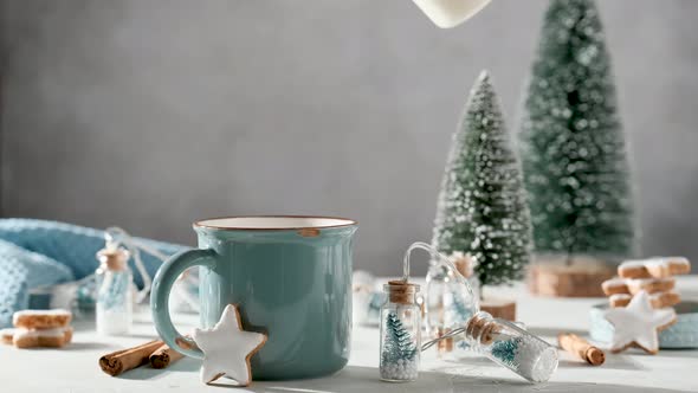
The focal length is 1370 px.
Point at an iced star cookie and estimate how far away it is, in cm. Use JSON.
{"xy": [228, 348], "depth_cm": 70.8}
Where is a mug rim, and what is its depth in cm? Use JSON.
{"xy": [273, 229], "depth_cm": 71.6}
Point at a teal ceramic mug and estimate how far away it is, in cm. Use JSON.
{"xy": [271, 288], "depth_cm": 71.6}
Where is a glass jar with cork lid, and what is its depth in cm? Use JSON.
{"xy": [400, 333], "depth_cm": 73.2}
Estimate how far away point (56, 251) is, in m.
1.04
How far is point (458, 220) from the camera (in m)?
0.92
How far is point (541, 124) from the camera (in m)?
1.13
